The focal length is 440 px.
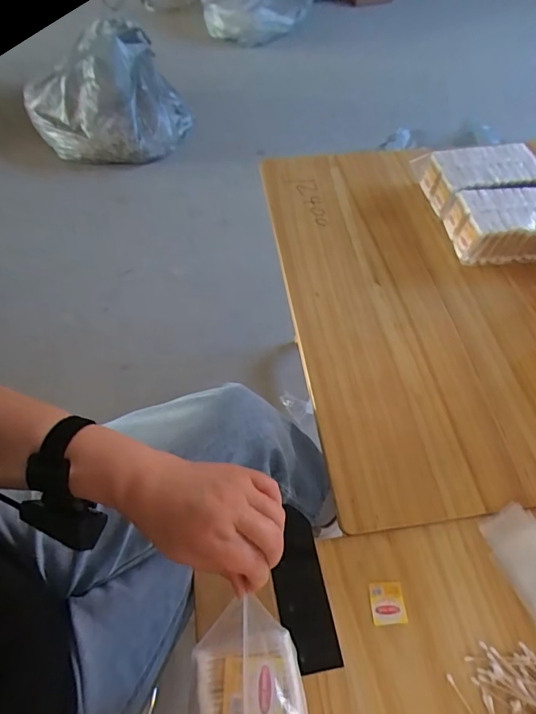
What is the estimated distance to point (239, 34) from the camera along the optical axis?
1.702 metres

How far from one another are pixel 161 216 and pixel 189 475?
1.315m

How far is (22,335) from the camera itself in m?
1.434

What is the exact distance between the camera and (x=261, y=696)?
321mm

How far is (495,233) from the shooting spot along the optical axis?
0.745 meters

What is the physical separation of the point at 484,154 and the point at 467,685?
0.850m

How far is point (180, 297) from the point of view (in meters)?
1.461

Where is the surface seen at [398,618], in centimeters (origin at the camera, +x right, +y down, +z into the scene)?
(15.0, 30.1, 50.9)

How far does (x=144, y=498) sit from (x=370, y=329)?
0.494m

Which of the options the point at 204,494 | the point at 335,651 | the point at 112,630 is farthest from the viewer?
the point at 335,651

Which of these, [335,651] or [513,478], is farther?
[513,478]

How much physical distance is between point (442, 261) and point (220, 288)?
2.688 ft

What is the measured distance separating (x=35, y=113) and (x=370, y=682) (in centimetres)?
169.9

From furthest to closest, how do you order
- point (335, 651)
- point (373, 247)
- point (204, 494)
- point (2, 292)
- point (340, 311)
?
point (2, 292)
point (373, 247)
point (340, 311)
point (335, 651)
point (204, 494)

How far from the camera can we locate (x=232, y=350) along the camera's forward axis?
1.297m

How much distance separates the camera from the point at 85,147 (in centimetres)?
139.5

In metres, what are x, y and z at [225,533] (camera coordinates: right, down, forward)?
(-0.030, 0.124, 0.311)

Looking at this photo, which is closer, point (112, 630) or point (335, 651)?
point (112, 630)

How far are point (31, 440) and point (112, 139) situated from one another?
53.66 inches

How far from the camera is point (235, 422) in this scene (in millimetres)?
522

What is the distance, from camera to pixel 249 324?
1.458 metres

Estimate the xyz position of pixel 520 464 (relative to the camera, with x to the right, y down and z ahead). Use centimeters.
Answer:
(35.7, 15.3, 62.6)
